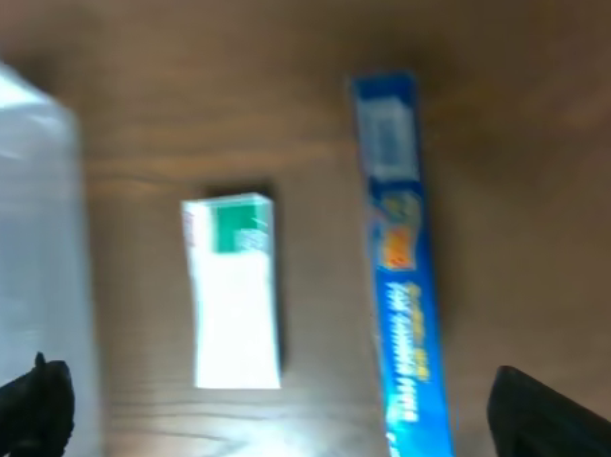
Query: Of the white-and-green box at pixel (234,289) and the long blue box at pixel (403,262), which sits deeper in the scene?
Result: Probably the white-and-green box.
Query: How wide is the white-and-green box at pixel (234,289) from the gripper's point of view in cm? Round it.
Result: Maybe 5 centimetres.
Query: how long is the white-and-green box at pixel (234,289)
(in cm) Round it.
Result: Somewhere around 12 centimetres.
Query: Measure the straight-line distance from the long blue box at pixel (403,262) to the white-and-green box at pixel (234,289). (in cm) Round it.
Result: About 12 centimetres, straight-line.
